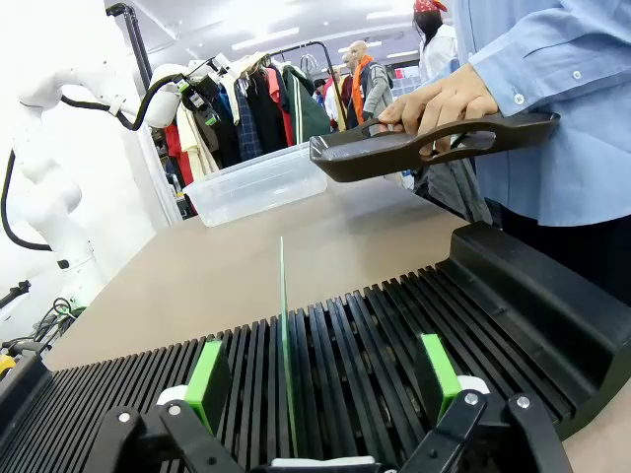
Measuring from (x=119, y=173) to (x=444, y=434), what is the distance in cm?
210.4

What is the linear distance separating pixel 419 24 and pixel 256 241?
2.258 metres

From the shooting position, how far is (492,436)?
0.276 ft

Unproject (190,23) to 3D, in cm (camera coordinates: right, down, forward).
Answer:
(-142.6, -252.0, 331.9)

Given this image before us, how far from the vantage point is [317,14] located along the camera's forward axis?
4.374 metres

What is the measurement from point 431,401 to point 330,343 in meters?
0.127

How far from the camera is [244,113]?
1.834m

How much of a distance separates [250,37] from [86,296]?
16.650 ft

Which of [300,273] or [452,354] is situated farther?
[300,273]

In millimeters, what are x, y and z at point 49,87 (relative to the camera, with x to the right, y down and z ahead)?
(-710, -419, 686)

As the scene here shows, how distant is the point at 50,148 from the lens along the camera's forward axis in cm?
76.0

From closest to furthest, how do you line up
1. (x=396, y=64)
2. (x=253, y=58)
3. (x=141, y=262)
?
(x=141, y=262)
(x=253, y=58)
(x=396, y=64)

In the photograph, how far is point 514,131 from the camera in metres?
0.290

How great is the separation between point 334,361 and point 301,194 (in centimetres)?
58.2

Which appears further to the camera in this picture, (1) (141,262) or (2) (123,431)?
(1) (141,262)

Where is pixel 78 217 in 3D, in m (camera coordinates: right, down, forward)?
(-1.422, -0.162, 1.790)

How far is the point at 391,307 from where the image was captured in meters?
0.250

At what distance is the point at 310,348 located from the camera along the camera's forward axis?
0.238 metres

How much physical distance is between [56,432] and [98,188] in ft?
6.462

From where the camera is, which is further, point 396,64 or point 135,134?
point 396,64

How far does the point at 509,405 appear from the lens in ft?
0.283

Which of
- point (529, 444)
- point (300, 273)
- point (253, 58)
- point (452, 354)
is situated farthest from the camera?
point (253, 58)

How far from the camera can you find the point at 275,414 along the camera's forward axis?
0.178m
